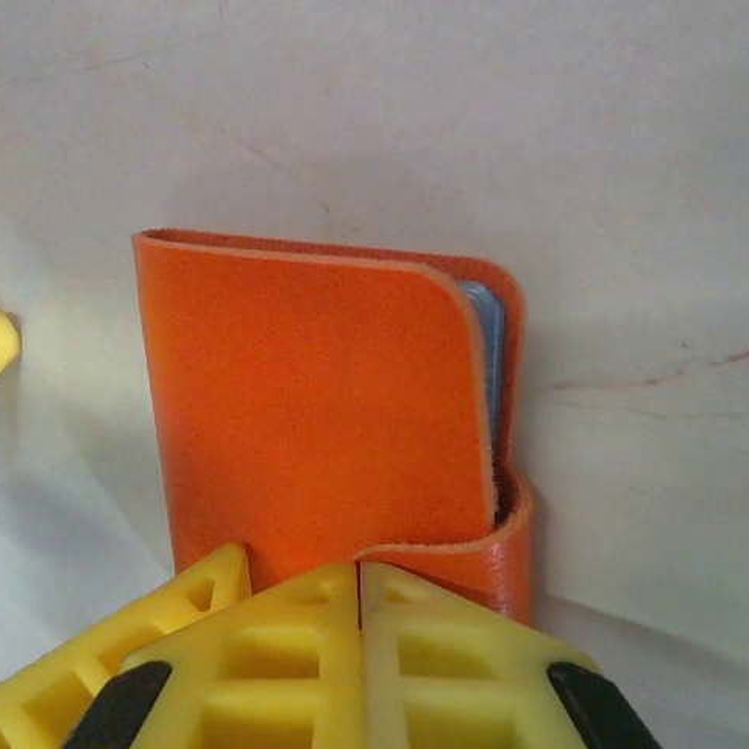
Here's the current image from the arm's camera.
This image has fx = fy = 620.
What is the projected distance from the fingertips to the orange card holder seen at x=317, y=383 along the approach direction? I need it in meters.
0.014
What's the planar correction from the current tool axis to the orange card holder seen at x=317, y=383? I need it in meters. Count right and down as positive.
[-0.007, -0.029]
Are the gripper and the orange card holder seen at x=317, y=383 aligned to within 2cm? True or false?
False
